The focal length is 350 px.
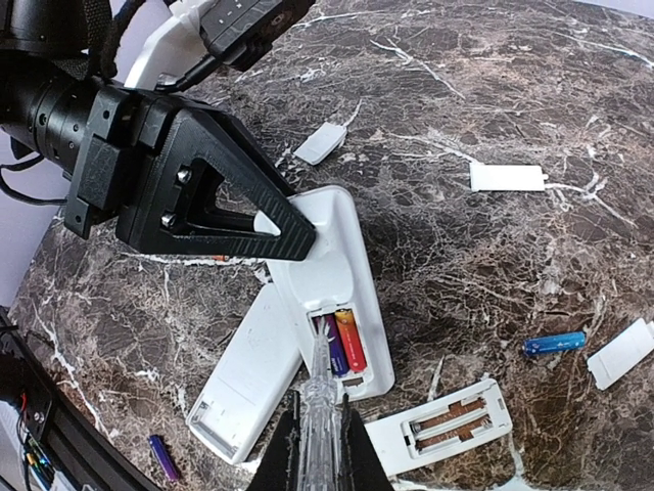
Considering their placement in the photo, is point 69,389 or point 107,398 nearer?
point 107,398

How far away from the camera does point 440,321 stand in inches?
8.63

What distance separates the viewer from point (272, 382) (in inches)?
8.68

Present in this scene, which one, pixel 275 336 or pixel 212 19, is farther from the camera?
pixel 275 336

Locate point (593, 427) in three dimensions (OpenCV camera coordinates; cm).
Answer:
(17.1, 11.2, 15.0)

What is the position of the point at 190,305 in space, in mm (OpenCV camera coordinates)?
(-112, 52, 294)

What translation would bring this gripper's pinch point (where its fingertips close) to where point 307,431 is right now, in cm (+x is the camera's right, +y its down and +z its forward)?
(-0.3, -0.5, -1.3)

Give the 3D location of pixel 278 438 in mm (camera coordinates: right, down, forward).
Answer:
(-9, 46, 76)

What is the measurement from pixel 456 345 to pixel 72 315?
413 mm

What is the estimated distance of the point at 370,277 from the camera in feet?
0.565

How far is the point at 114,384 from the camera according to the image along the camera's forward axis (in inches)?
11.11

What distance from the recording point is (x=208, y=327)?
10.89 inches

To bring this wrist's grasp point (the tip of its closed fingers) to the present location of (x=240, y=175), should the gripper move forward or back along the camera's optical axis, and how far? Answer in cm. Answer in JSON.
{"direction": "forward", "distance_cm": 4.6}

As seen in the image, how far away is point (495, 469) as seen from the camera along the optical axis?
0.163 metres

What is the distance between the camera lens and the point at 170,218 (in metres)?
0.140

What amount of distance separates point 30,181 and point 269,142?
0.461 m

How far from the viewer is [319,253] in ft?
0.531

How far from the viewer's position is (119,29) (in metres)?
0.108

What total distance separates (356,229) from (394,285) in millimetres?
92

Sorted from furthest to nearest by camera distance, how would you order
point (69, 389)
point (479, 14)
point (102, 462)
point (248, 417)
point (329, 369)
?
1. point (479, 14)
2. point (69, 389)
3. point (102, 462)
4. point (248, 417)
5. point (329, 369)

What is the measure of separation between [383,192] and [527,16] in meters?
0.343

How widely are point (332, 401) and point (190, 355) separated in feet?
0.699

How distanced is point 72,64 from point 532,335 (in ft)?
1.022

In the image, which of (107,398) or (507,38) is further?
(507,38)

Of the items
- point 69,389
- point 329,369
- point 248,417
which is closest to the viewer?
point 329,369

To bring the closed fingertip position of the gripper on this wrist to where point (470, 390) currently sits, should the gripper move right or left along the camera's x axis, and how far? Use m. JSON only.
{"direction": "right", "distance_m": 0.086}

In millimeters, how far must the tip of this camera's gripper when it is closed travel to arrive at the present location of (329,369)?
19
